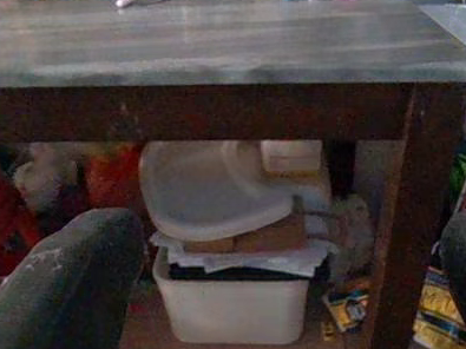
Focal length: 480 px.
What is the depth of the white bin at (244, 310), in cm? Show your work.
Physical span: about 30.2 cm
Endpoints: (161, 292), (303, 323)
Span in the image = sqrt((303 - 161)^2 + (323 - 292)^2) = 145 px
Depth = focal length * physical span / span in the image = 480 * 30.2 / 145 = 100.0 cm
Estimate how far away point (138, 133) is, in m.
0.538
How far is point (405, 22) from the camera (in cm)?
62.0
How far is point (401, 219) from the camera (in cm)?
59.6
